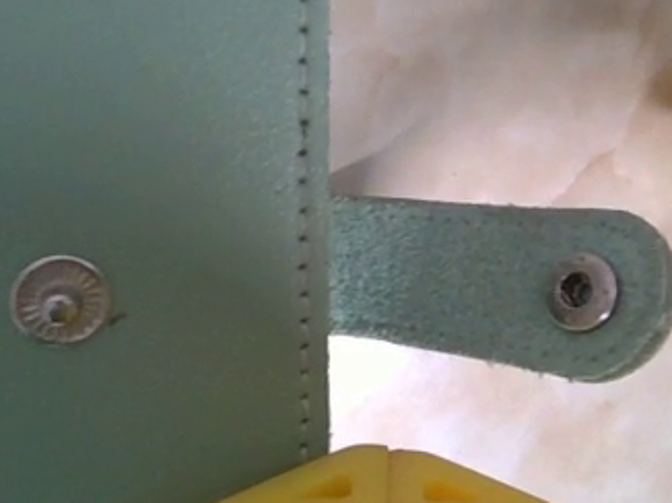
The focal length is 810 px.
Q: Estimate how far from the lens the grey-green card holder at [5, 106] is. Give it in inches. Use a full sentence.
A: From the look of it, the grey-green card holder at [5, 106] is 2.9 in from the camera.
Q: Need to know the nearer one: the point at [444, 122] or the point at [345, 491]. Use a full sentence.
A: Out of the point at [444, 122] and the point at [345, 491], closest to the camera is the point at [345, 491].
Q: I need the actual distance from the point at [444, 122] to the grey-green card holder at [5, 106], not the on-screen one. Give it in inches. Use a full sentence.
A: Between the point at [444, 122] and the grey-green card holder at [5, 106], the distance is 2.8 in.
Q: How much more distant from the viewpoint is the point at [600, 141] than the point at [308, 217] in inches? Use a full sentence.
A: The range offset of the point at [600, 141] beyond the point at [308, 217] is 2.4 in.
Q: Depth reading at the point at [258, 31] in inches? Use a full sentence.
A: The picture puts the point at [258, 31] at a depth of 3.0 in.
